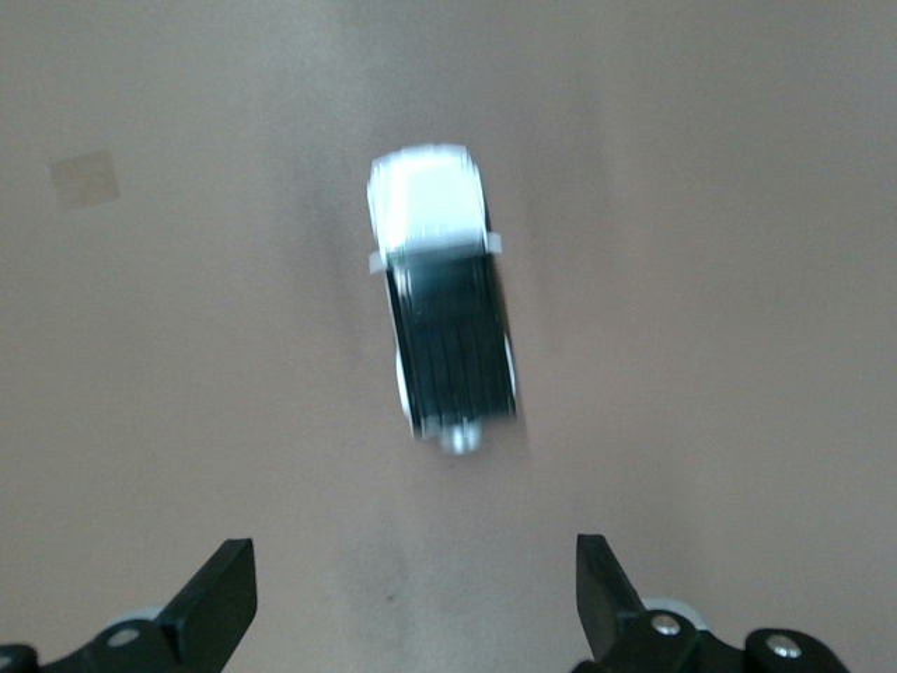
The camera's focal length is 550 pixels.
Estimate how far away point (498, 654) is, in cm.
27.2
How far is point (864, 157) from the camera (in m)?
0.268
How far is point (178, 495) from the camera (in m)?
0.265
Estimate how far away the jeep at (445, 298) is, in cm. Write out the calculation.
True size ≈ 4.7 cm
Edges: (390, 305), (500, 293)
Size in the image = √((500 − 390)² + (305 − 293)²) = 111 px
Distance = focal length × true size / size in the image = 550 × 4.7 / 111 = 23.3 cm
